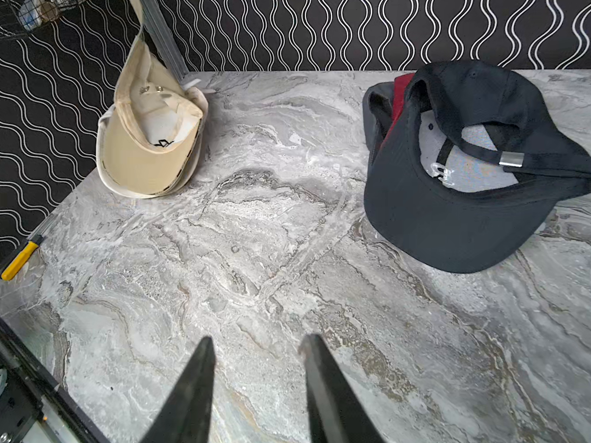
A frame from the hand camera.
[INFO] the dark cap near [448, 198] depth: 34 centimetres
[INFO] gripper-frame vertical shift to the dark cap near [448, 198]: 8 centimetres down
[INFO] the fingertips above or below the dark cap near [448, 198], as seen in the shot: below
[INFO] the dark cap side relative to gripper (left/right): right
